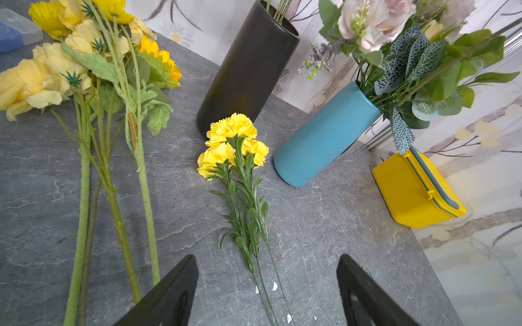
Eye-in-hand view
**From the wrist camera view, how far is the teal vase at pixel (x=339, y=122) from the fingertips?
(A) 0.253 m
(B) 0.542 m**
(A)

**lateral offset of the yellow carnation at pixel (x=236, y=125) from the gripper fingers?
(A) right: 0.040 m
(B) left: 0.040 m**
(B)

**How deep is the yellow carnation at pixel (x=236, y=125) relative to the fingertips, in the gripper's pointing direction?
(A) 0.191 m
(B) 0.119 m
(C) 0.074 m**
(A)

